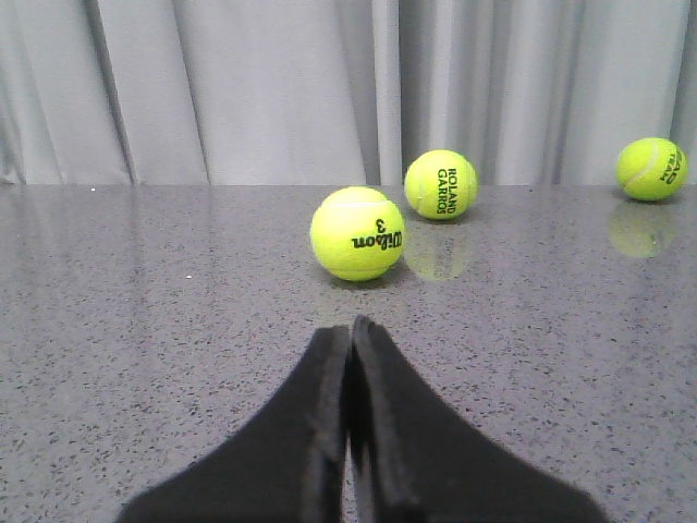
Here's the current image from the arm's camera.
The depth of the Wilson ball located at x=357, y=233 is 14.2in.
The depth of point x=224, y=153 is 26.1in.
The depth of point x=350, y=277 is 14.9in.
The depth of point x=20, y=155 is 27.5in.
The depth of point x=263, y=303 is 14.5in.
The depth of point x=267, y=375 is 11.3in.
